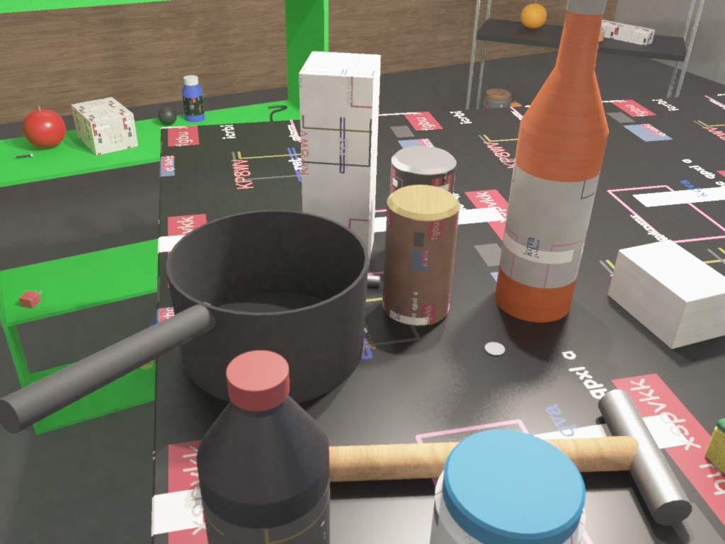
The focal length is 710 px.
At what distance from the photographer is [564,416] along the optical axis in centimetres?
58.7

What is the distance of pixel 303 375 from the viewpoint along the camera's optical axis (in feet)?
1.895

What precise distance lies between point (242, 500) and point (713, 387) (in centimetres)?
45.5

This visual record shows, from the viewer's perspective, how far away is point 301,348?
56.2 cm

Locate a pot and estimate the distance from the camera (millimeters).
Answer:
(237, 280), 701 millimeters

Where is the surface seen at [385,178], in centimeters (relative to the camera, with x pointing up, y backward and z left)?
(12.6, -96.5, -3.1)

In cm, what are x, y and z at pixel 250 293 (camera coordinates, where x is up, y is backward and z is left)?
(-2.2, -71.5, 11.2)

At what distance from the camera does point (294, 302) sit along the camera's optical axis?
0.707 metres

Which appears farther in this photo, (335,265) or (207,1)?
(207,1)

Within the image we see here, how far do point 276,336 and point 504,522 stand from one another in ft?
0.821

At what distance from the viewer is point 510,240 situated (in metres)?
0.673

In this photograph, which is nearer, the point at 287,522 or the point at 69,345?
the point at 287,522

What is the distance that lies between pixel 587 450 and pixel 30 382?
1.553 meters

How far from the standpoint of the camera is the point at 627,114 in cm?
120.1

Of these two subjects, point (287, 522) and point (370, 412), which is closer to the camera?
point (287, 522)

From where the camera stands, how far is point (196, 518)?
0.493 m

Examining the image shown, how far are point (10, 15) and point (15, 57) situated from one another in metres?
0.177

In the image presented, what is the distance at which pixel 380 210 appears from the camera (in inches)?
34.94
